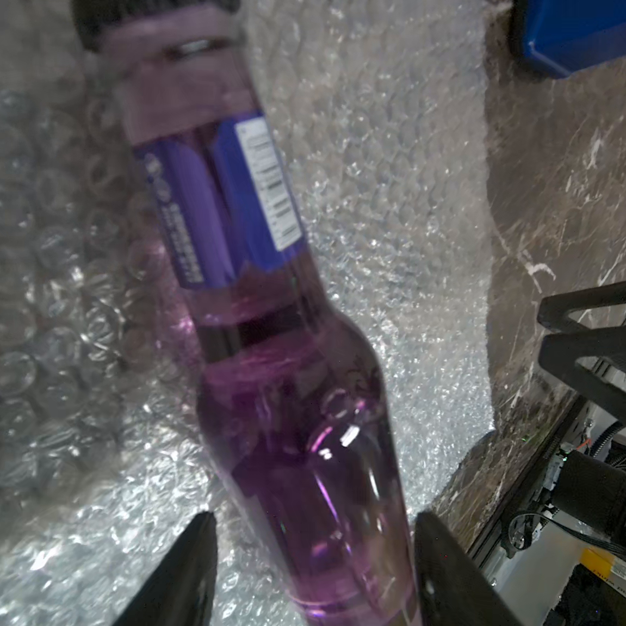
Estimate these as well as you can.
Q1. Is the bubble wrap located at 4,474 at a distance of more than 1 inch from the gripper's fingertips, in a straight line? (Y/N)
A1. Y.

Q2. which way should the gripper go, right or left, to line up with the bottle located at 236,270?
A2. Left.

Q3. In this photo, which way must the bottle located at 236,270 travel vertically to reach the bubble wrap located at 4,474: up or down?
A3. Down.

